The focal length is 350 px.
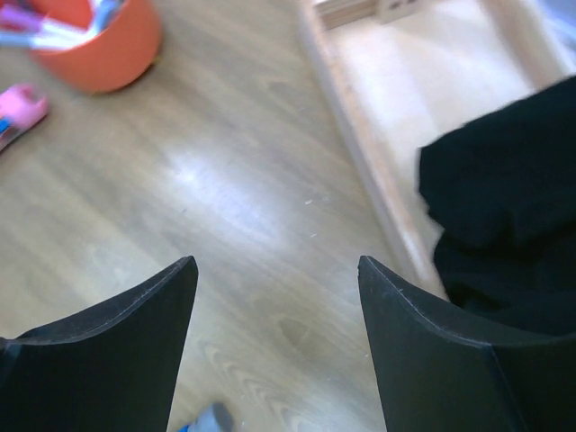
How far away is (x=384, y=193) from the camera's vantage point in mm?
338

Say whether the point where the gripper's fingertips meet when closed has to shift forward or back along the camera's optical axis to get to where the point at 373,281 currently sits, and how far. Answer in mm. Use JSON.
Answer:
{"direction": "back", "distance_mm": 26}

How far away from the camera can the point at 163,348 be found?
11.2 cm

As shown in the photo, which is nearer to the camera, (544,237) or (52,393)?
(52,393)

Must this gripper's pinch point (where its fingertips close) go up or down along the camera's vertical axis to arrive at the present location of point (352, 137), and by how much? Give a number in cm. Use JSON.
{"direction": "up", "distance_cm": 10.4}

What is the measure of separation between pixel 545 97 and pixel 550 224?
0.338 feet

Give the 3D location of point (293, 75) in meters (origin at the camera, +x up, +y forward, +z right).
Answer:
(0.173, 0.428, 0.004)

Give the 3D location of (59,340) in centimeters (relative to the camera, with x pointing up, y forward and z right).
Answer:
(-2.4, 6.8, -4.5)

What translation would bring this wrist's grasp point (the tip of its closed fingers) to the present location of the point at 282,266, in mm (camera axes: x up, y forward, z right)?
(-33, 230, -3)

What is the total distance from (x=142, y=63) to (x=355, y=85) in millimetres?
250

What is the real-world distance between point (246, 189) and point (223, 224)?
47 mm

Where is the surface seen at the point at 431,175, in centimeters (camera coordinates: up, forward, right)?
(4.1, 34.0, 13.6)

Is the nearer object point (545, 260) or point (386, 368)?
point (386, 368)

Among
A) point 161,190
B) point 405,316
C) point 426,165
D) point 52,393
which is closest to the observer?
point 52,393

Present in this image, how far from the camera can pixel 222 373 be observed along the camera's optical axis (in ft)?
1.181

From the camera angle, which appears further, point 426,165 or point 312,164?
point 312,164

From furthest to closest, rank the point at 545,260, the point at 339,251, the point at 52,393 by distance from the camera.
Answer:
1. the point at 339,251
2. the point at 545,260
3. the point at 52,393

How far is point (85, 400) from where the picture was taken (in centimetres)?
7.0

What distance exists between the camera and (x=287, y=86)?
0.425m

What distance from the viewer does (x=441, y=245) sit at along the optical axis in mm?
354

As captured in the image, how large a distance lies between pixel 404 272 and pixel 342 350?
3.99 inches

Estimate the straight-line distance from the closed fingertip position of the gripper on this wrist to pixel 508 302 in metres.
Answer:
0.155

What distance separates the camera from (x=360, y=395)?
0.348 m

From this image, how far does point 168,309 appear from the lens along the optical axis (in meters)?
0.117

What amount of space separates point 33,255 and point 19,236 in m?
0.031

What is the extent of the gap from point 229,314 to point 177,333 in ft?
0.834

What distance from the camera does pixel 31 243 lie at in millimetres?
402
